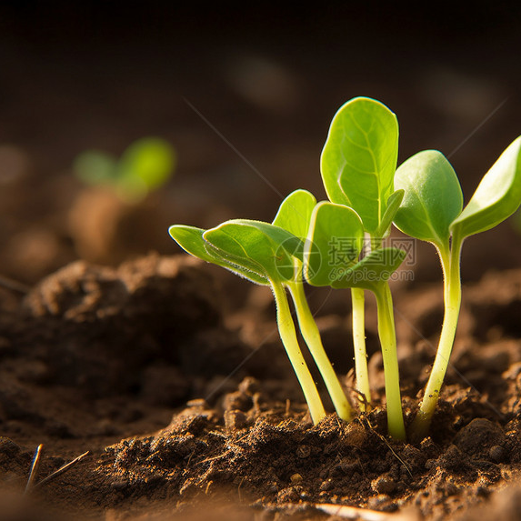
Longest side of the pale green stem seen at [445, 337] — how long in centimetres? 3.5 cm.
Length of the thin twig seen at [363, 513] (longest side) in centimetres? 1.6 cm.
